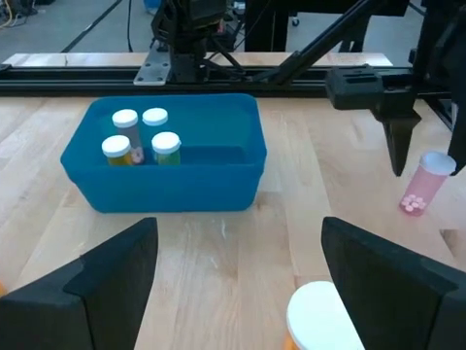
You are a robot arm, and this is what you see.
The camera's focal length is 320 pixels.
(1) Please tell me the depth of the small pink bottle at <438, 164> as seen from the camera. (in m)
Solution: Maybe 0.268 metres.
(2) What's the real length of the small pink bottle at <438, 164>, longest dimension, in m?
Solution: It's about 0.065 metres long.
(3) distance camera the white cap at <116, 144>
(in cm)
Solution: Looks like 29.7 centimetres.
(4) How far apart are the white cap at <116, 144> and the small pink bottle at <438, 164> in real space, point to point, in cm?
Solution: About 28.7 centimetres, straight-line.
